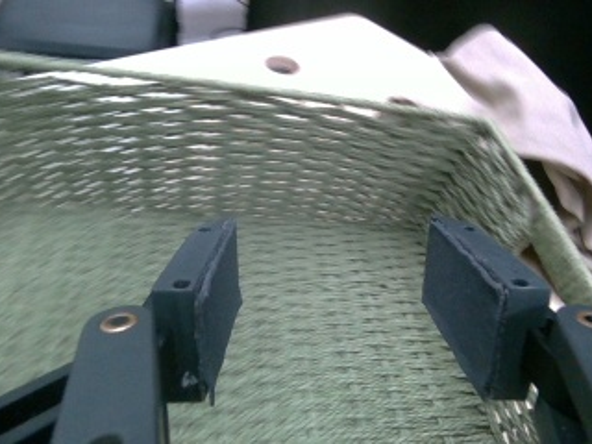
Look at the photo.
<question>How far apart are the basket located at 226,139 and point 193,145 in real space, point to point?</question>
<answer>2.4 cm.</answer>
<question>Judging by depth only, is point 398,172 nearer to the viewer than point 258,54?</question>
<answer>Yes.</answer>
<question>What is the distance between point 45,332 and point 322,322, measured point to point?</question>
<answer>17.3 cm.</answer>
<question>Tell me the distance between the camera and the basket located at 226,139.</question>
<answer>28.8 cm.</answer>
